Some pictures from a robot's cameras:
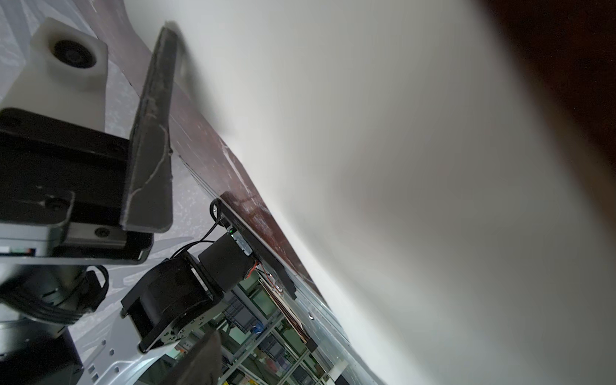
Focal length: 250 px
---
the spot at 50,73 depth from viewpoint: 15 cm.
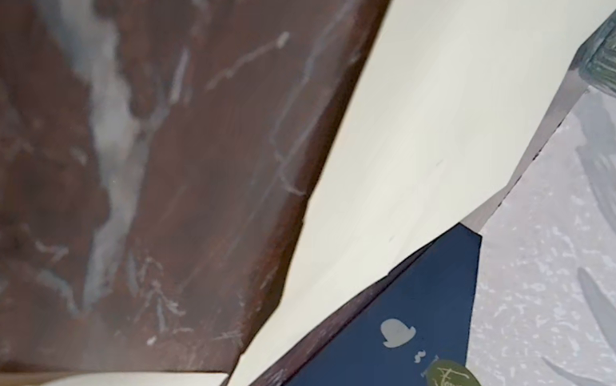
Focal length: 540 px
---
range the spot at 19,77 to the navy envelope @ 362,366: 26 cm.
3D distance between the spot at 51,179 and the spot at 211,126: 3 cm.
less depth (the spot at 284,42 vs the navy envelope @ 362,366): The spot at 284,42.
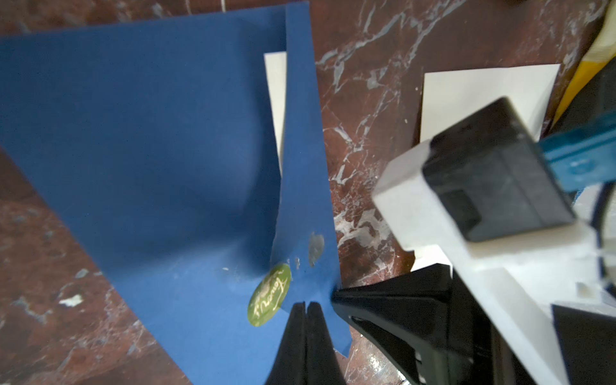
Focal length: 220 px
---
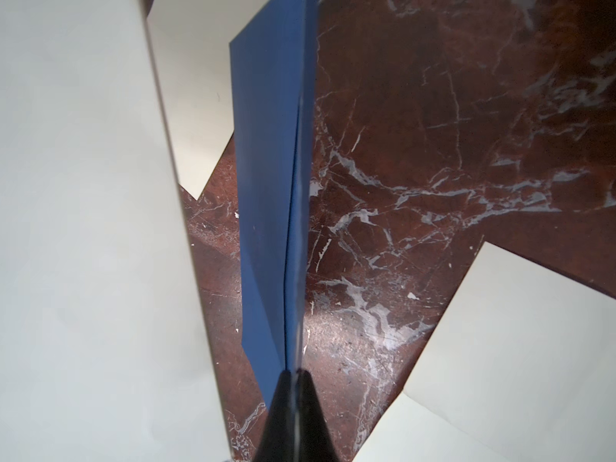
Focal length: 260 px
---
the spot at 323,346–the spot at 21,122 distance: 24 cm.
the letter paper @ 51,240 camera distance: 6 cm.
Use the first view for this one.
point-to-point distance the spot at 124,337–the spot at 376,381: 27 cm.
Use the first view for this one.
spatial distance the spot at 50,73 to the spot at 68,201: 10 cm.
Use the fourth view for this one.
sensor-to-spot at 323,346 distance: 25 cm.
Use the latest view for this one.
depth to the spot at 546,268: 19 cm.
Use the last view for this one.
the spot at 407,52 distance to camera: 20 cm.
